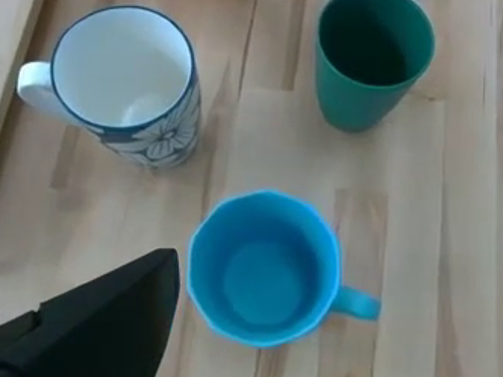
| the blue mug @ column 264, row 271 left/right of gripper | left |
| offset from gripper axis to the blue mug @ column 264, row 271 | 4.5 centimetres to the left, 13.0 centimetres down |
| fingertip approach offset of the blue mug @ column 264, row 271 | 22.5 centimetres |
